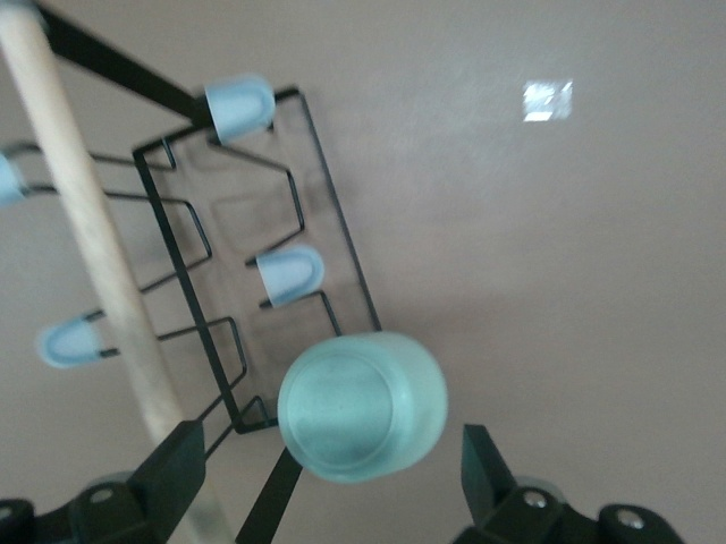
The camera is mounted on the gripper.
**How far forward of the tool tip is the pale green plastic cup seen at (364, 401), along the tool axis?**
About 2.6 cm.

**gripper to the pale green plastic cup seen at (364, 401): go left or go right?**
Right.

